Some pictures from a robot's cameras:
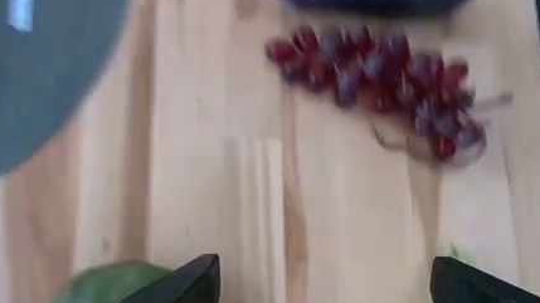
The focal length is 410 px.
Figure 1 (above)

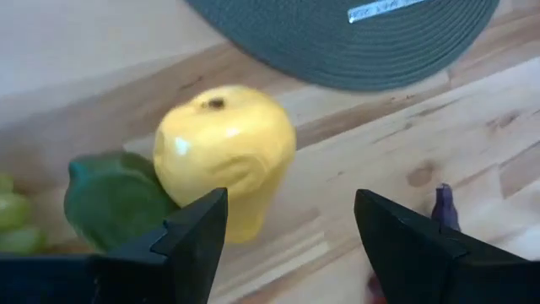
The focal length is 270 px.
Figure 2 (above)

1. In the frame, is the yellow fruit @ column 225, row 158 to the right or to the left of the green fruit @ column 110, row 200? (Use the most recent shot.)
right
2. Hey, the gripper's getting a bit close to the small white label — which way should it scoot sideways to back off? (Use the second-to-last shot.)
right
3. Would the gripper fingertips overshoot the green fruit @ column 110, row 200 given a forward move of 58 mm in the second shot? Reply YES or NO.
YES
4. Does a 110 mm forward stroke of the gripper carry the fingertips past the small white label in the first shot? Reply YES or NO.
NO
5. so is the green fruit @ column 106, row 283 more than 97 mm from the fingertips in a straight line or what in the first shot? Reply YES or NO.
YES
